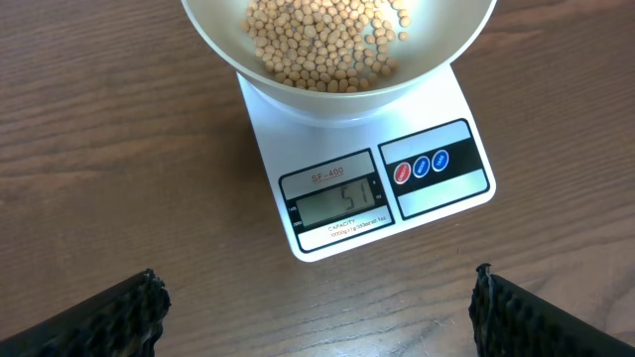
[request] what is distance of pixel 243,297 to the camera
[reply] 226mm
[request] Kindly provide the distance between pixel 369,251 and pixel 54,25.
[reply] 316mm
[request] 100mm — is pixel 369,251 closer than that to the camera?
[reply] no
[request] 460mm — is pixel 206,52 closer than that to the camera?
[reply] yes
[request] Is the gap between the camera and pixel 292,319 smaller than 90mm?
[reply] no
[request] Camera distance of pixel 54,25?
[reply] 266mm
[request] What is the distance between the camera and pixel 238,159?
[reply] 244mm
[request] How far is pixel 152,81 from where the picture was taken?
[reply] 256mm
